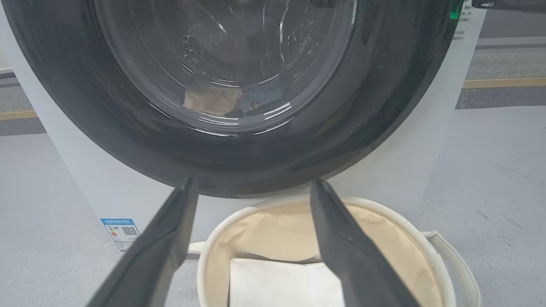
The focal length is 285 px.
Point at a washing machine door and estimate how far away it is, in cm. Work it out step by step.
Location: (403, 70)
Endpoints: (36, 76), (434, 76)
Span in the image = 434 - 36 = 398 px
Actual span ≈ 45.0 cm
Depth = focal length · actual span / span in the image = 285 · 45.0 / 398 = 32.2 cm
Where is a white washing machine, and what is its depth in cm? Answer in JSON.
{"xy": [87, 185], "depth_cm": 50.5}
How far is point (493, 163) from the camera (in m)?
0.810
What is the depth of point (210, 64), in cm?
43.1
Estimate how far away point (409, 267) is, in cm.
38.8
